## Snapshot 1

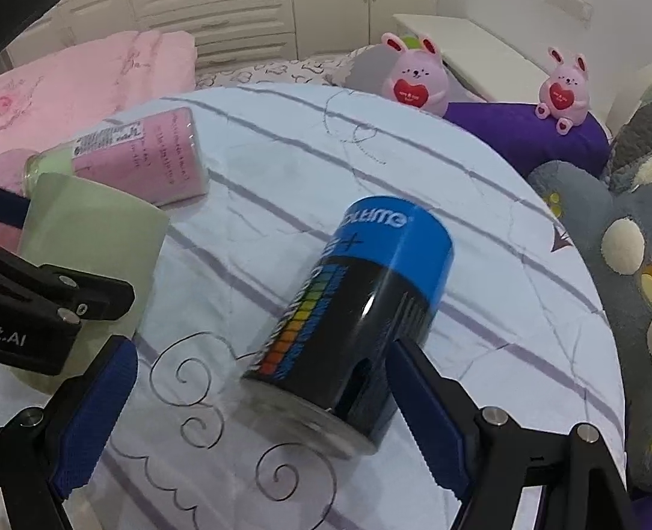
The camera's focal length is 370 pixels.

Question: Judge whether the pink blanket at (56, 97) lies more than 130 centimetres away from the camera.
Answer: nope

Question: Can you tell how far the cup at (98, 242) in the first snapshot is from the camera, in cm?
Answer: 13.5

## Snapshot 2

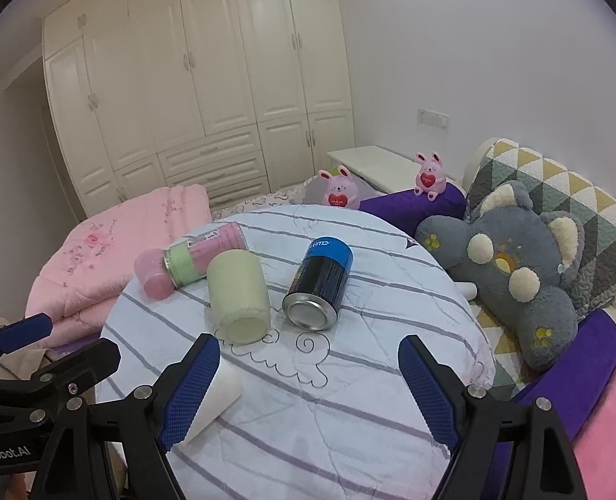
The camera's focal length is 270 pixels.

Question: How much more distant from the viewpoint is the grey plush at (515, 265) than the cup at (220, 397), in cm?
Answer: 34.9

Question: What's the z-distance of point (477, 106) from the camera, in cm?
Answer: 88.5

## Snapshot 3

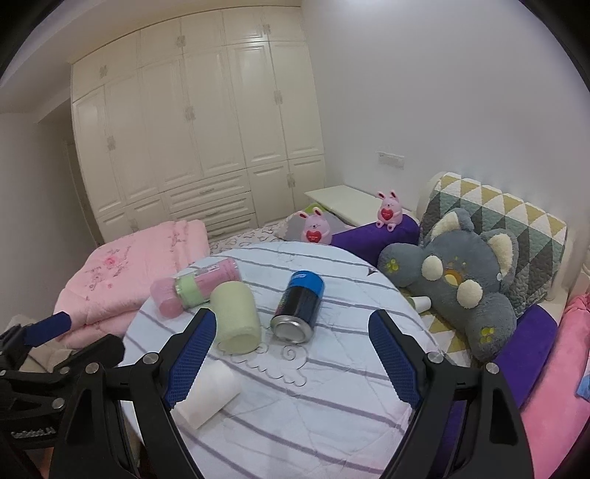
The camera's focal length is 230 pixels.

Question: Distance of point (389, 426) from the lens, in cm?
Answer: 18.9

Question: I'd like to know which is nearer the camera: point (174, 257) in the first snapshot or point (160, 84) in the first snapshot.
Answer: point (174, 257) in the first snapshot

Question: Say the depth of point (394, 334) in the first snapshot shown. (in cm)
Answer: 14.0

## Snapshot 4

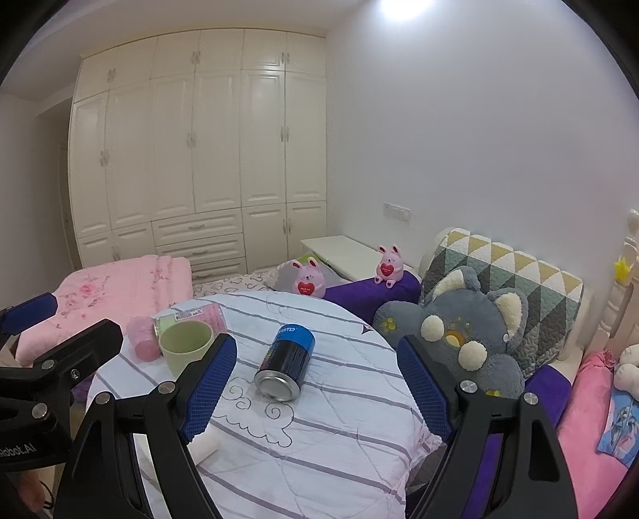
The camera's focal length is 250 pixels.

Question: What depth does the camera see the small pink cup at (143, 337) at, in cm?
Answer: 34.3

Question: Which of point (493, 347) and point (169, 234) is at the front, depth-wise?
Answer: point (493, 347)

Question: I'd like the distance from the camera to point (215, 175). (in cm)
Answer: 176.2

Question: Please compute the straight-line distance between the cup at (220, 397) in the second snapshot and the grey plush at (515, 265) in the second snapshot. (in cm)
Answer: 73.6

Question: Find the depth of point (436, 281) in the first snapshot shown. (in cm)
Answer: 16.5

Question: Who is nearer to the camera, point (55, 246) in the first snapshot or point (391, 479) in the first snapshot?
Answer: point (55, 246) in the first snapshot

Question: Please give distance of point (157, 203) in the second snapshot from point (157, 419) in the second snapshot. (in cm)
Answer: 143.8

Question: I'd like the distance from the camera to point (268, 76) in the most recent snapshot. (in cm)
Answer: 159.2

